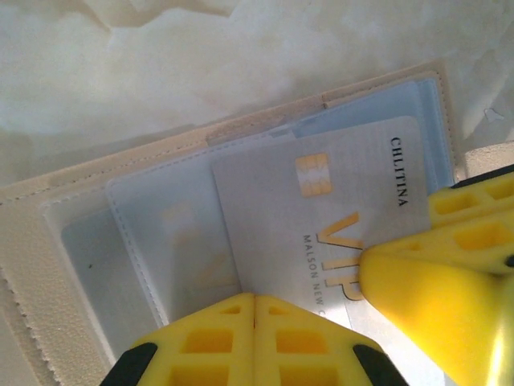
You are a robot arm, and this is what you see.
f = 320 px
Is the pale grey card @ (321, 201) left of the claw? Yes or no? No.
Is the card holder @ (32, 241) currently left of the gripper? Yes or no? Yes.
